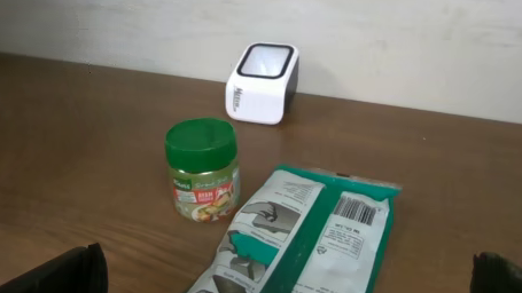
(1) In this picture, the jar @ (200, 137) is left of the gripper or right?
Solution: Left.
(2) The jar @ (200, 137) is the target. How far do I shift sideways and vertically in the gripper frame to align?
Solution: Left 7.4cm; down 7.2cm.
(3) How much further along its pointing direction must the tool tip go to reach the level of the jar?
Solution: ~23.6cm.
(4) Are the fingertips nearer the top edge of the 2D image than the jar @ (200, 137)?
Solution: No.
